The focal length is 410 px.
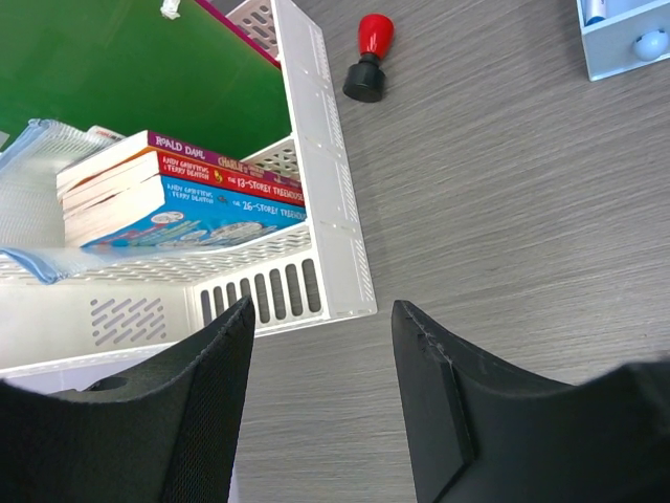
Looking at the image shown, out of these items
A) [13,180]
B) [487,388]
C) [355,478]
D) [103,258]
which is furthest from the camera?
[355,478]

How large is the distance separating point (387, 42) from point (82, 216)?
0.320 meters

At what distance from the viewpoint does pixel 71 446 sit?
0.046 meters

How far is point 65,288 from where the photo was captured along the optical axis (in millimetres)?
402

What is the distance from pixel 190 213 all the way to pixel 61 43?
0.179 metres

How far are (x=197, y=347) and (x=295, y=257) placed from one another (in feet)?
1.190

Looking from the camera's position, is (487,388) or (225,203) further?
(225,203)

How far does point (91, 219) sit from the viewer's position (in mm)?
316

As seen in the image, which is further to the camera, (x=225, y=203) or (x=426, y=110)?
(x=426, y=110)

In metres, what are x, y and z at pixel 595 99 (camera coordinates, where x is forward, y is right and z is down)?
(0.320, 0.204, -0.122)

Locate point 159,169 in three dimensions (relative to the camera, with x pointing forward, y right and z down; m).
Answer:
(0.276, -0.119, -0.057)

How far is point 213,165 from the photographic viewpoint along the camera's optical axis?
1.108ft

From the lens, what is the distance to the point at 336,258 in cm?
36.5

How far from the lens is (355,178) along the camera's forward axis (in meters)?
0.429

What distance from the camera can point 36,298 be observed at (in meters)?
0.378

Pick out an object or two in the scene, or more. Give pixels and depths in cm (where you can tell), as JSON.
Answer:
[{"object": "red-and-black knob", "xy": [369, 52], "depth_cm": 39.8}, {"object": "white mesh basket", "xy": [325, 210]}]

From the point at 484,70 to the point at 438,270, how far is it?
185mm

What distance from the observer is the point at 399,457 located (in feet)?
1.257
